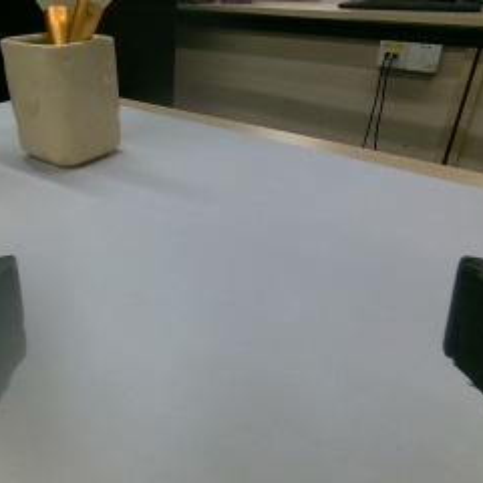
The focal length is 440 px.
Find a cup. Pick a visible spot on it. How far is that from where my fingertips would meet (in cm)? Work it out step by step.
Where the fingertips would meet: pixel (228, 266), depth: about 11.2 cm
Cup: pixel (63, 97), depth: about 37.5 cm
Forward = object depth - fingertip depth = 37.5 - 11.2 = 26.3 cm
Right of the fingertips: about -12.1 cm
Down from the fingertips: about -13.0 cm
Total distance = sqrt(forward^2 + right^2 + down^2) = sqrt(26.3^2 + (-12.1)^2 + (-13.0)^2) = 31.7 cm
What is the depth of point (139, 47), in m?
1.28
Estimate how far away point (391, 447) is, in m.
0.17
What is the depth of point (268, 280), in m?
0.26
